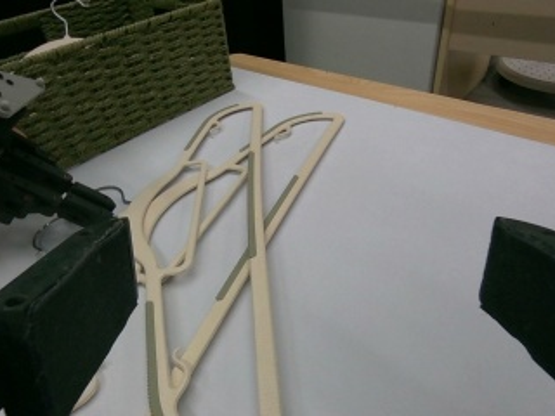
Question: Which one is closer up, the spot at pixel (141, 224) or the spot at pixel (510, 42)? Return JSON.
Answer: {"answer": "spot at pixel (141, 224)"}

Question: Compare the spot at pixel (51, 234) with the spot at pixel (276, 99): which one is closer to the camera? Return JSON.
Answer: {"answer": "spot at pixel (51, 234)"}

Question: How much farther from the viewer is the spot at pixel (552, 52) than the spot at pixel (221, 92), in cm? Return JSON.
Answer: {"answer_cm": 64.5}

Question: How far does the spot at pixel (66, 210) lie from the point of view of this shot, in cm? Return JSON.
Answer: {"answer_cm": 31.1}

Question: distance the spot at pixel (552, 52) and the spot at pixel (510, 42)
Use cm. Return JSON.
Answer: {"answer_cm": 12.4}

